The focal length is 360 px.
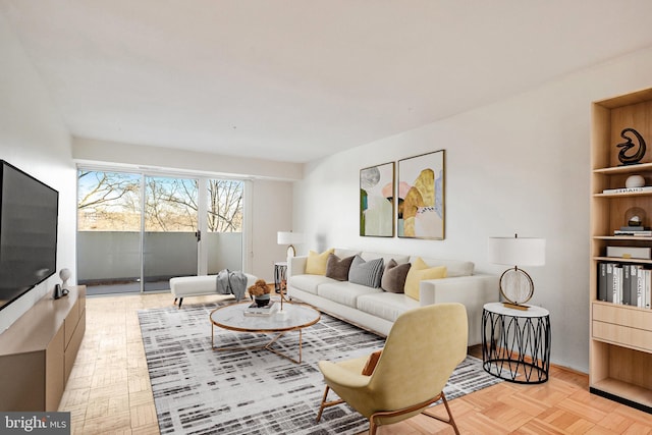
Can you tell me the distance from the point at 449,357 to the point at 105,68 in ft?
11.3

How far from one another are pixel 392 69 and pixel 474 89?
3.10ft

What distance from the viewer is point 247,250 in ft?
24.1

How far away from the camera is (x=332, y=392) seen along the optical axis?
262 centimetres

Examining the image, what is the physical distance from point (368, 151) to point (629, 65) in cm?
333

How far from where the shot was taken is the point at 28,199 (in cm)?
249

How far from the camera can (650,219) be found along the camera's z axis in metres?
2.62

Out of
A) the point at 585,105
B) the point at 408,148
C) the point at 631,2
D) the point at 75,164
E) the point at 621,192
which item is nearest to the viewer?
the point at 631,2

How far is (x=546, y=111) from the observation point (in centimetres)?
328

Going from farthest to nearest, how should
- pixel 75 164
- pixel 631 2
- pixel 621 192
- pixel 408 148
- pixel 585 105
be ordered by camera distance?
pixel 75 164, pixel 408 148, pixel 585 105, pixel 621 192, pixel 631 2

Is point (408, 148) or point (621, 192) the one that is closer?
point (621, 192)

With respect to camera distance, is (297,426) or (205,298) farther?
(205,298)

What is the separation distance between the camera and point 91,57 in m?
2.85

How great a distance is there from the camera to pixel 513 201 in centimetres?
355

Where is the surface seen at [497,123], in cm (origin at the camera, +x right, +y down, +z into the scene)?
(180, -98, 372)

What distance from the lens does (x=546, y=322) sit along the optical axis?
295 centimetres

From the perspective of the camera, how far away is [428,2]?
83.0 inches

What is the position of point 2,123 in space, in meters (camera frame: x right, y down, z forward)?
(-2.08, -0.60, 2.28)

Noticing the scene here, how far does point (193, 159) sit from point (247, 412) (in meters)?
4.97

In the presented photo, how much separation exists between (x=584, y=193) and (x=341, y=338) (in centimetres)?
265

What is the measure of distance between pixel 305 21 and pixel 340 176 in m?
4.01

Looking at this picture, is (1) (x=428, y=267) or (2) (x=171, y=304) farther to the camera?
(2) (x=171, y=304)

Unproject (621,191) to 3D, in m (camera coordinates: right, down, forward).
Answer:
(2.10, -0.19, 2.52)
